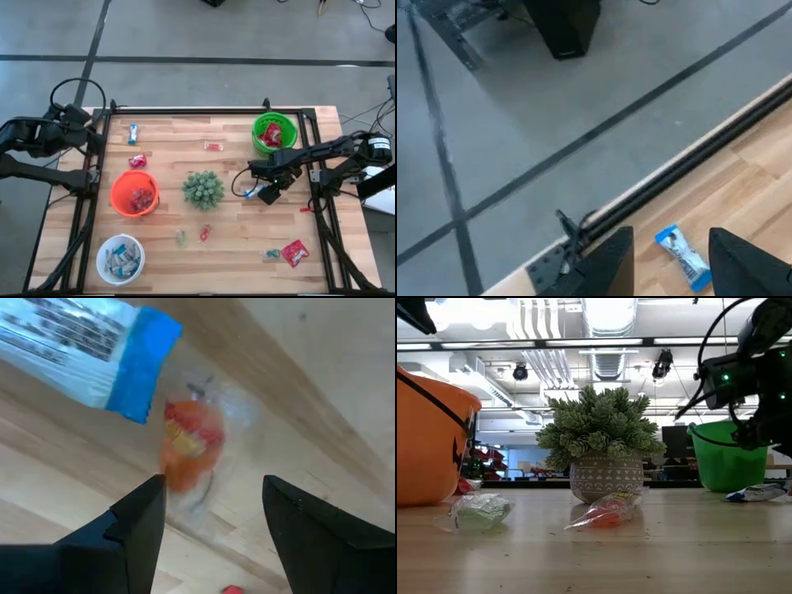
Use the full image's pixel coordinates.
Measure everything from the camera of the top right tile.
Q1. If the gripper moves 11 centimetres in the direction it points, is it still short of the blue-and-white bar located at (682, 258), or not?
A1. Yes.

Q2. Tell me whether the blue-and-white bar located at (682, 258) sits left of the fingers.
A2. No.

